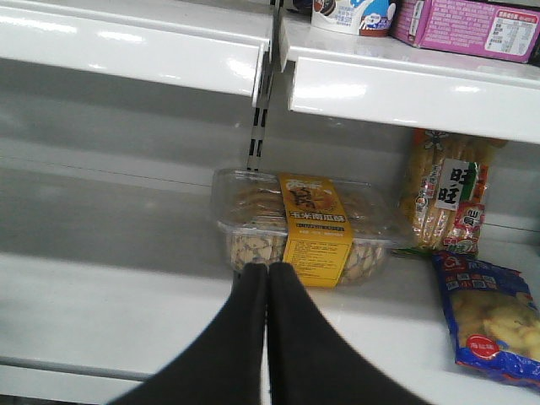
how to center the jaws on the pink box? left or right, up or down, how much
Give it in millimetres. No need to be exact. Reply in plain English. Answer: Needs 158mm right and 69mm up to point at the pink box.
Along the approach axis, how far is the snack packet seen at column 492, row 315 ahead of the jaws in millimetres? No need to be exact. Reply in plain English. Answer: Looks like 272mm.
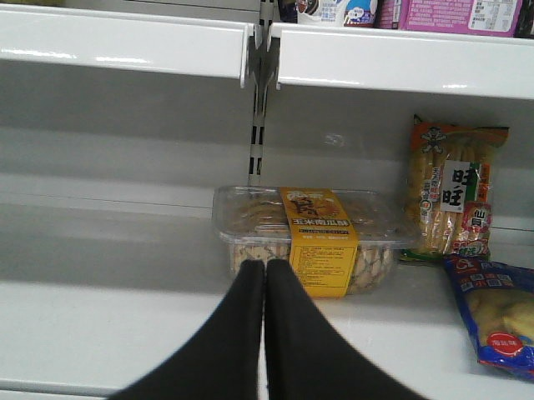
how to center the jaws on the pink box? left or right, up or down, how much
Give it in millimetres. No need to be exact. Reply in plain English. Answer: Needs 151mm right and 78mm up to point at the pink box.
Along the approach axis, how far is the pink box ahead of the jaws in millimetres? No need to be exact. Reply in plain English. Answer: Looks like 223mm.
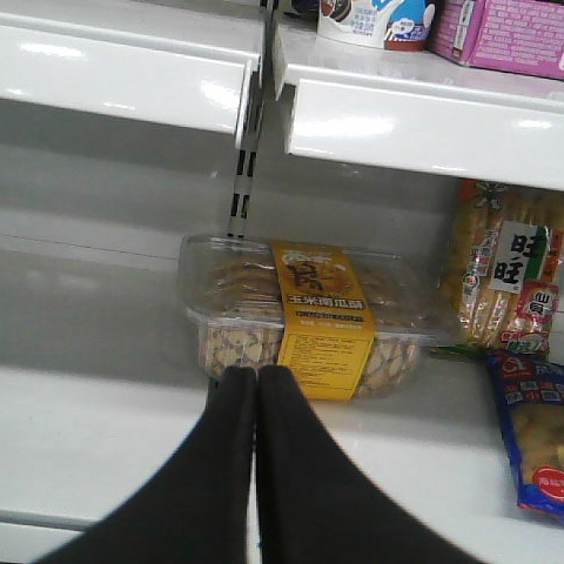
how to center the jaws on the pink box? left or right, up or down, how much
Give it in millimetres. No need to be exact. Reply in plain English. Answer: Needs 144mm right and 71mm up to point at the pink box.
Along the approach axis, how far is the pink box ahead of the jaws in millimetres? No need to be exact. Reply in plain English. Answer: Looks like 217mm.
